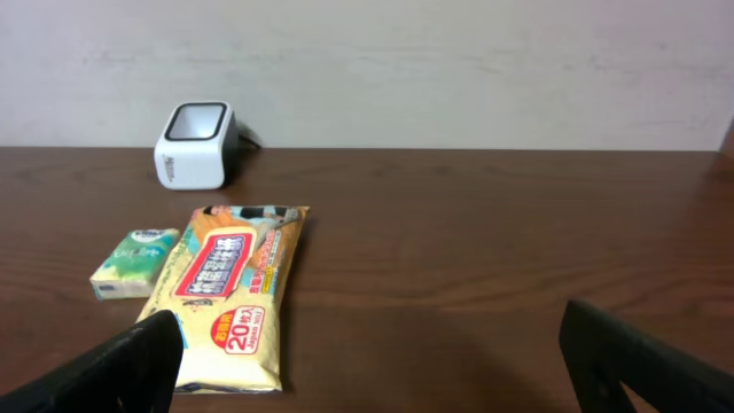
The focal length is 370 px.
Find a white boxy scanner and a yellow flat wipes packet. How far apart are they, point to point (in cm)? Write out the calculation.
White boxy scanner: at (197, 145), depth ≈ 46.9 cm
Yellow flat wipes packet: at (235, 291), depth ≈ 28.0 cm
Offset in the image plane ≈ 18.1 cm
Depth offset = 46.9 - 28.0 = 18.9 cm
Straight-line distance = √(offset in the image plane² + depth offset²) = √(18.1² + 18.9²) = 26.2 cm
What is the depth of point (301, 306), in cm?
31.7
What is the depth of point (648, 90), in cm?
54.0
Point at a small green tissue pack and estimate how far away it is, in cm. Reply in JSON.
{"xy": [135, 258], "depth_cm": 33.1}
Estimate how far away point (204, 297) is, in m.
0.274
